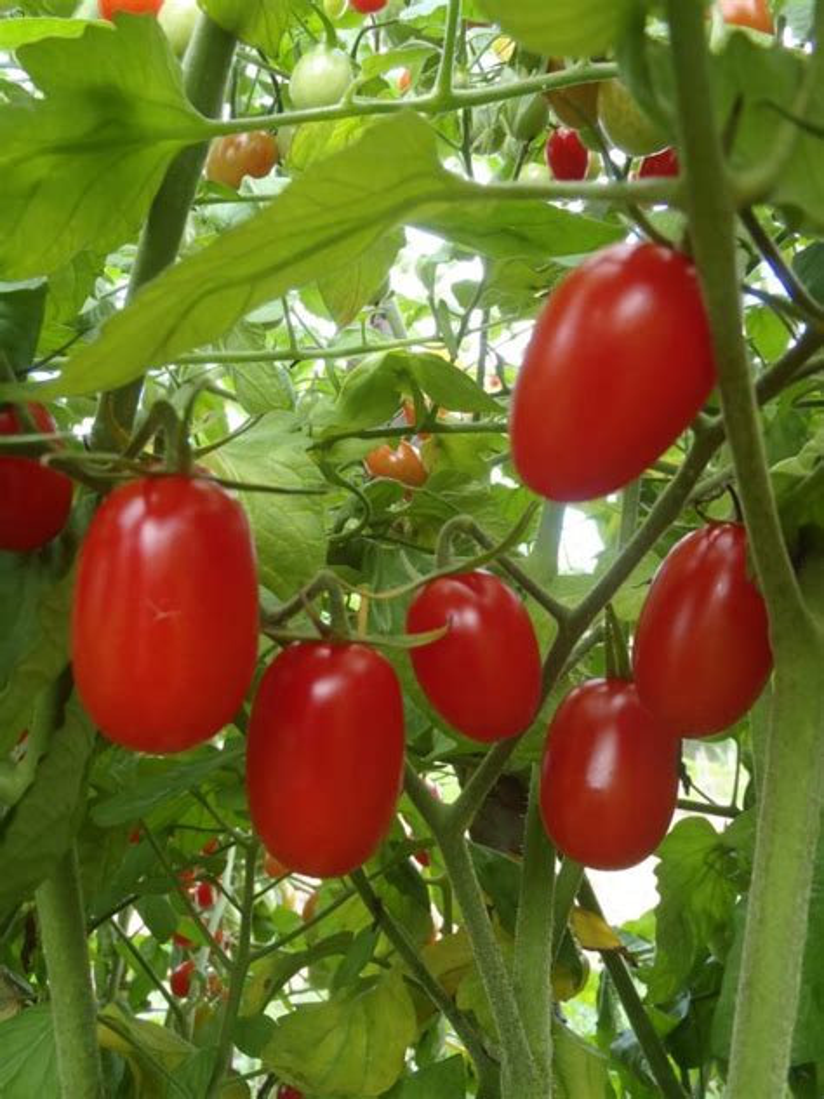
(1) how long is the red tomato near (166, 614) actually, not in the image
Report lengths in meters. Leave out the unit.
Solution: 0.048
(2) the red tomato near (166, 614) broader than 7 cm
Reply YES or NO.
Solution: NO
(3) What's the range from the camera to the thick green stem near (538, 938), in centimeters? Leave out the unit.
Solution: 46.4
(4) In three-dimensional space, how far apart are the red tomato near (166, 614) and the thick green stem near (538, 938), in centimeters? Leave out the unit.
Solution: 15.2
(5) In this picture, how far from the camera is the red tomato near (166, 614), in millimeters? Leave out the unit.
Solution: 353
